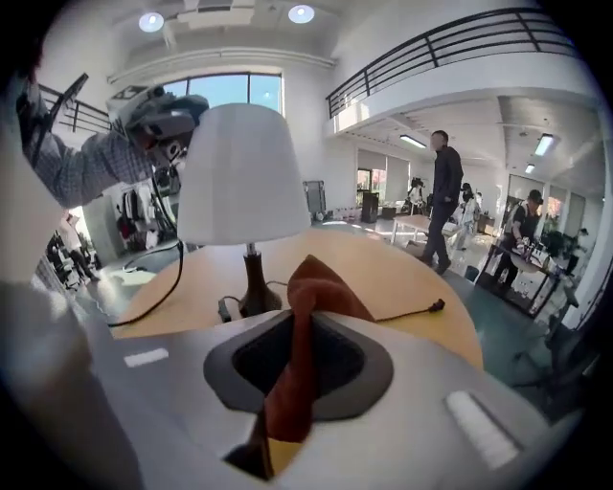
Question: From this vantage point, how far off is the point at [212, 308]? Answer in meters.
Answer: 0.28 meters

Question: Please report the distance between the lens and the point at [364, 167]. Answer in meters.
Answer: 4.26 meters

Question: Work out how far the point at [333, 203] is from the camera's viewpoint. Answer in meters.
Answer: 4.12 meters

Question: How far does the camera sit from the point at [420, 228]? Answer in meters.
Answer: 1.74 meters

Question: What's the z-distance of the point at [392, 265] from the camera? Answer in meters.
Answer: 0.43 meters

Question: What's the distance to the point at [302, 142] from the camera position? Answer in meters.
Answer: 3.30 meters

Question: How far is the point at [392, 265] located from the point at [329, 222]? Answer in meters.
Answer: 3.26 meters

